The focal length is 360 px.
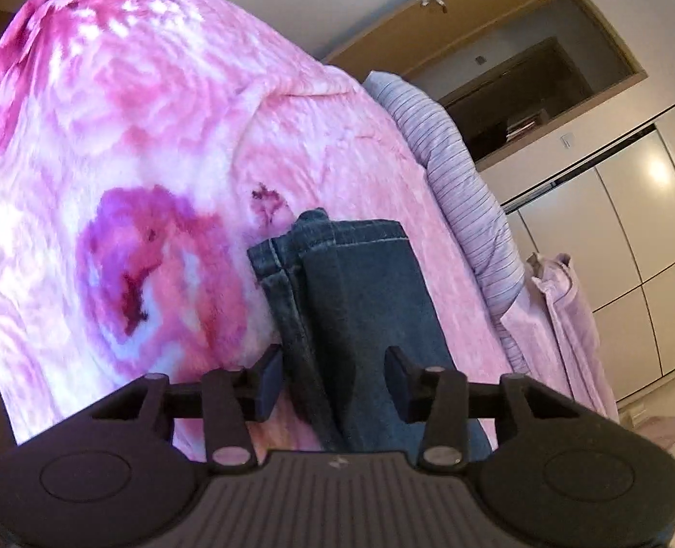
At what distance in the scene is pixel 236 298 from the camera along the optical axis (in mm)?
153

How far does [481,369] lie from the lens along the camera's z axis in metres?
0.568

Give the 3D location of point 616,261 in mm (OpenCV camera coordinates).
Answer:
(1793, -66, 1809)

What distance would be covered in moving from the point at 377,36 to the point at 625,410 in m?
2.814

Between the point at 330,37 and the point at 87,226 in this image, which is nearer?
the point at 87,226

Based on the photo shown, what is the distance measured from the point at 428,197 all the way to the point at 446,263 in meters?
0.205

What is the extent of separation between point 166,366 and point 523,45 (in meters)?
2.820

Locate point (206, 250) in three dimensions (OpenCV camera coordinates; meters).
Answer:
(-0.057, -0.010, 0.149)

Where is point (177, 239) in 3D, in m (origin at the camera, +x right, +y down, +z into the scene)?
(-0.067, -0.014, 0.140)

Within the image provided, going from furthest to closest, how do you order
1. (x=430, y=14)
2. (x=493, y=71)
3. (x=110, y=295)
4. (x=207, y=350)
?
(x=493, y=71) → (x=430, y=14) → (x=207, y=350) → (x=110, y=295)

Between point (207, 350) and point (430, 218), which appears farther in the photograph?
point (430, 218)

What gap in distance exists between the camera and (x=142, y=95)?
14.7 centimetres

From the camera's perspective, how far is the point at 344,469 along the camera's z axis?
0.188ft

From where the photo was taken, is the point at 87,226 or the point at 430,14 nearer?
the point at 87,226

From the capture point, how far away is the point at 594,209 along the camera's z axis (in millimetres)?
1796

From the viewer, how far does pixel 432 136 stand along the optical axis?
822 mm

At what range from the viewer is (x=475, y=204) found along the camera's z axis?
82.4 cm

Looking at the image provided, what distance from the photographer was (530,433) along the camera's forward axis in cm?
6.2

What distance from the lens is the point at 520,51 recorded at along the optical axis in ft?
6.515

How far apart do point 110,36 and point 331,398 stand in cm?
22.6

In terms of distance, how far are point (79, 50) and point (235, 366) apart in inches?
7.22

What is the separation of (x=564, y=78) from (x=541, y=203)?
3.569 feet

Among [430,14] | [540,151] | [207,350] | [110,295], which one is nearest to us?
[110,295]
